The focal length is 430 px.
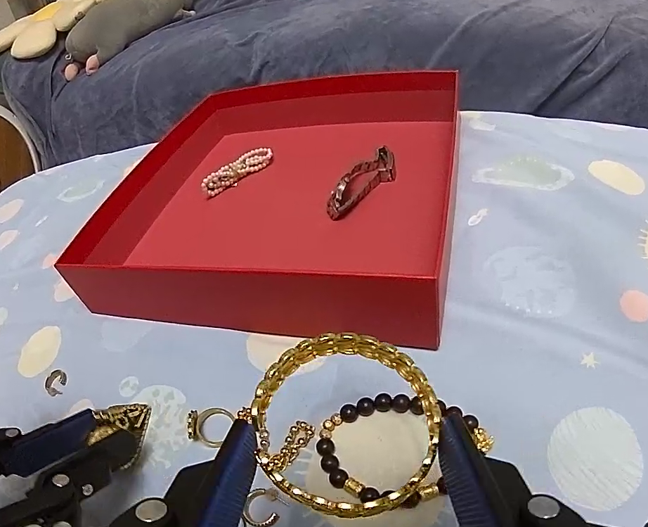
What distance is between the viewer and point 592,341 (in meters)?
0.182

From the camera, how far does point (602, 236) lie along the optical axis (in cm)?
22.8

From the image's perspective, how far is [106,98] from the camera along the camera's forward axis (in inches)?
38.18

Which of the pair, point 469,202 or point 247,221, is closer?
point 469,202

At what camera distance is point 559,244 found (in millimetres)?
231

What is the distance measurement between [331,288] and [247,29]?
88.9 centimetres

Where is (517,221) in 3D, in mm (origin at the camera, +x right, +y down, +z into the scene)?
(120, -29, 251)

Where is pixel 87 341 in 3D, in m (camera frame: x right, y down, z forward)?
(-0.161, 0.049, 0.259)

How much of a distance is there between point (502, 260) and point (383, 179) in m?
0.112

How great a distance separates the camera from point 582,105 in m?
0.669

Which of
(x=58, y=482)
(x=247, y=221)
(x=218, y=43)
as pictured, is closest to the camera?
(x=58, y=482)

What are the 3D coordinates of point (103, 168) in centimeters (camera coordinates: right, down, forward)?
(-26.6, -12.0, 46.8)

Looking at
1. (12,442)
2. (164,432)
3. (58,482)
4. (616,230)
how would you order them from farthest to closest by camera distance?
1. (616,230)
2. (164,432)
3. (12,442)
4. (58,482)

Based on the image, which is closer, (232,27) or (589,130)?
(589,130)

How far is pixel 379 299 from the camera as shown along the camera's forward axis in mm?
184

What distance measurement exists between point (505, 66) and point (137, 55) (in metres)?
0.870

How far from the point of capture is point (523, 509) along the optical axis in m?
0.068

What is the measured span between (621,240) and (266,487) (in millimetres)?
246

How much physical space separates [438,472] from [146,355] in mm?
176

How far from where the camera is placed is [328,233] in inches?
11.09

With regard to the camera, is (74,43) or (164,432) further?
(74,43)

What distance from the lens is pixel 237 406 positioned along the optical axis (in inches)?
7.94

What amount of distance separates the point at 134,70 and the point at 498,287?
3.405 feet
